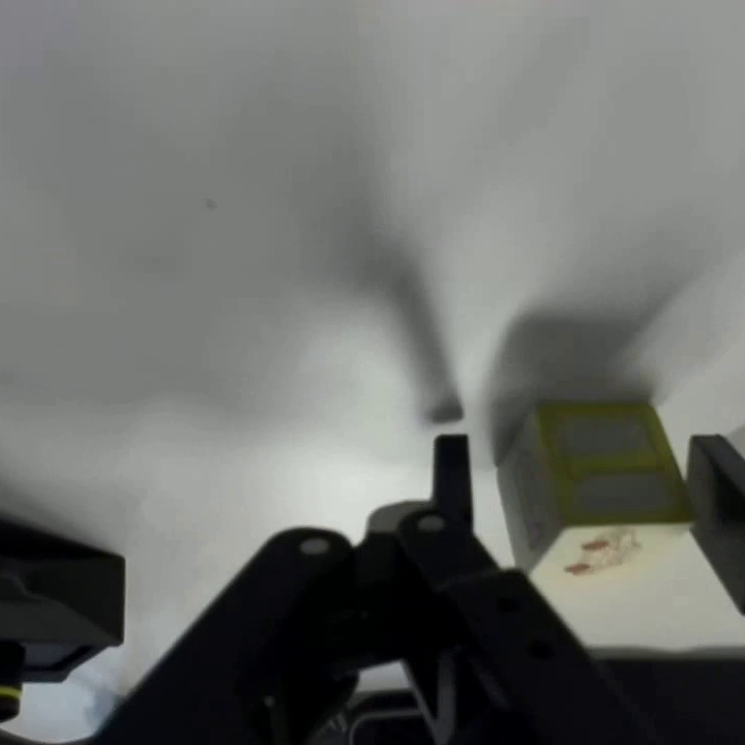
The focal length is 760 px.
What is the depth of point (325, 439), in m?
0.168
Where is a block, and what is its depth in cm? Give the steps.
Location: (594, 498)
Edge pixels: (558, 402), (619, 579)
Size in the image = √((619 − 558)² + (579 − 402)²) = 187 px
Actual size ≈ 4.1 cm
Distance = focal length × actual size / size in the image = 760 × 4.1 / 187 = 16.7 cm
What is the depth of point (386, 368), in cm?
14.9
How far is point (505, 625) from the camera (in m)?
0.092
